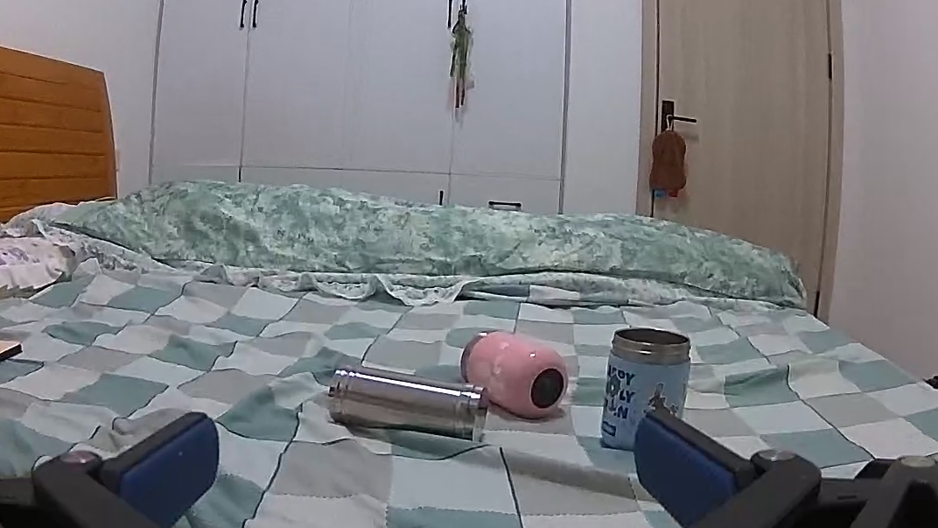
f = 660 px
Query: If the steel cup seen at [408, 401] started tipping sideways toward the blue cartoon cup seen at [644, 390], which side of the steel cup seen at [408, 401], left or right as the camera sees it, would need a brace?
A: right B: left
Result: A: right
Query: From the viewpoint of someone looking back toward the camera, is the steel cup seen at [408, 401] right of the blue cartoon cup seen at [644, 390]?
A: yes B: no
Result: A: yes
